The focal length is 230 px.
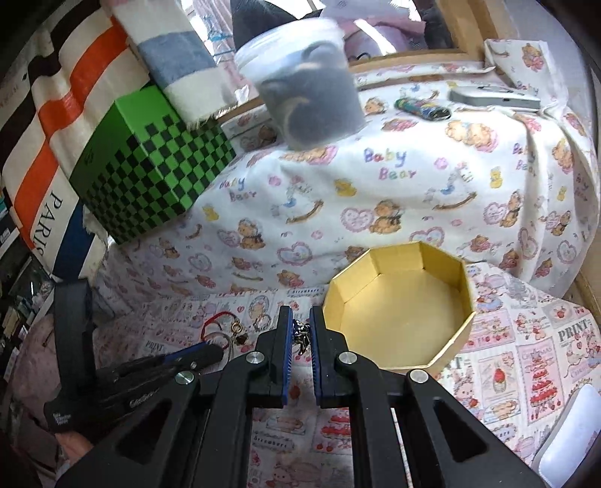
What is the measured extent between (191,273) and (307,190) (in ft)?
0.70

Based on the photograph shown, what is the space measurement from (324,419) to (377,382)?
0.12m

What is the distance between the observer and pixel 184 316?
12.05 inches

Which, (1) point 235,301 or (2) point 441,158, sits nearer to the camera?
(2) point 441,158

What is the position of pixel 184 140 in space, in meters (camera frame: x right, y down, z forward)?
(-0.120, -0.116, 0.196)

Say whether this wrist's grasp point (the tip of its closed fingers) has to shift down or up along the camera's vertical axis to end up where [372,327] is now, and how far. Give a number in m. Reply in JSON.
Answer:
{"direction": "down", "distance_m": 0.030}

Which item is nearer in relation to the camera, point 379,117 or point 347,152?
point 347,152

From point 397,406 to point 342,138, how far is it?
178 mm

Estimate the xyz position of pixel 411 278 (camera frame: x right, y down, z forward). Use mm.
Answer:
(110, 25, 210)

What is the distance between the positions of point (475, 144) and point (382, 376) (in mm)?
166

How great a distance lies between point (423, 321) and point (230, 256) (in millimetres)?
215

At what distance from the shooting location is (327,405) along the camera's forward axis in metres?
0.07

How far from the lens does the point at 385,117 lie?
17.7 centimetres

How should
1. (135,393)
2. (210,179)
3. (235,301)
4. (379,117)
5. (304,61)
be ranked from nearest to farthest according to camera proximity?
(135,393)
(304,61)
(379,117)
(210,179)
(235,301)

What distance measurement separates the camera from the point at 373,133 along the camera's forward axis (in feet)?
0.51

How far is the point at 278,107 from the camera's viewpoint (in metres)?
0.16

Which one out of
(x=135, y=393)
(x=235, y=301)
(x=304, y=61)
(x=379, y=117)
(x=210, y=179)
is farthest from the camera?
(x=235, y=301)

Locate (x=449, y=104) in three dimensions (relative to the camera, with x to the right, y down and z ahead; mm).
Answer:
(129, -129, 138)

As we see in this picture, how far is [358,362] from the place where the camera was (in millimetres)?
76

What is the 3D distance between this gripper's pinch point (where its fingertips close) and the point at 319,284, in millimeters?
136

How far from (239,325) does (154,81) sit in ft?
0.96

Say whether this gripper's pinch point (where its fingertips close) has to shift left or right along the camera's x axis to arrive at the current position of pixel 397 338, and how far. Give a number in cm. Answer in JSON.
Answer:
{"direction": "right", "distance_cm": 8.1}

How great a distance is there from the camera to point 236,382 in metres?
0.07

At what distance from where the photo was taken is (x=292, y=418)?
15.6 cm

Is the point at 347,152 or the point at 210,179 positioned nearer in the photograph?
the point at 347,152

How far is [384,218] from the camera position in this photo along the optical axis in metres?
0.19

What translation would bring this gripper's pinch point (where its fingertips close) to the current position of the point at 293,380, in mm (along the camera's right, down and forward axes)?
(-8, 78, 56)
